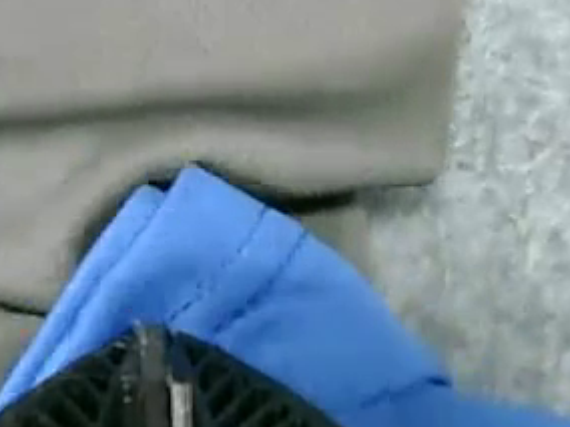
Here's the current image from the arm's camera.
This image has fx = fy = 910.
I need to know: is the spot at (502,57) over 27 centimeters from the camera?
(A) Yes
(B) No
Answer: B
